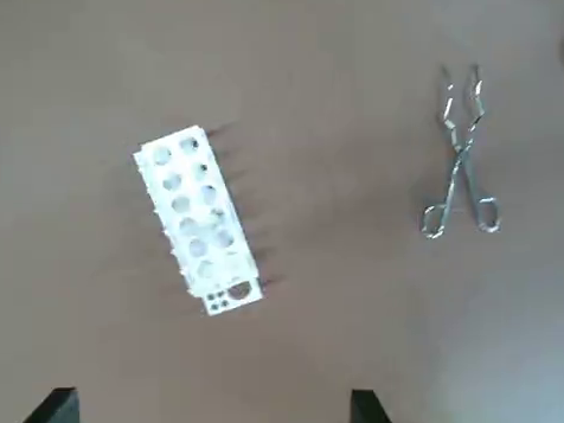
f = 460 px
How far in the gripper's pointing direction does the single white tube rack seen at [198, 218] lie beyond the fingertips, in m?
0.397 meters in the pointing direction.
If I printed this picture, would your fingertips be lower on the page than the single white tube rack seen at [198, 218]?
Yes.
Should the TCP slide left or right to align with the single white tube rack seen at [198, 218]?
My answer: left.
